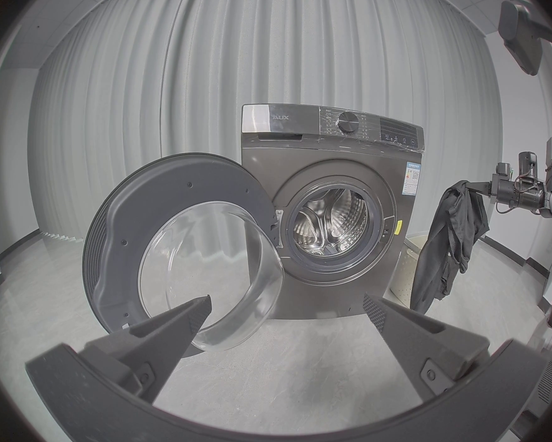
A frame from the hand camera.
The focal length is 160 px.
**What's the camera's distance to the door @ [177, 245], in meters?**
0.23 m.

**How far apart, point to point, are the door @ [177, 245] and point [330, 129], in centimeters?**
45 cm.

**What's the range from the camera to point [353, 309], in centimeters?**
66 cm.

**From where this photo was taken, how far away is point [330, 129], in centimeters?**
40 cm.

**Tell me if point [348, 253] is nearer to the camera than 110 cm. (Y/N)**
Y.

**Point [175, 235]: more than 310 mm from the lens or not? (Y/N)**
N.

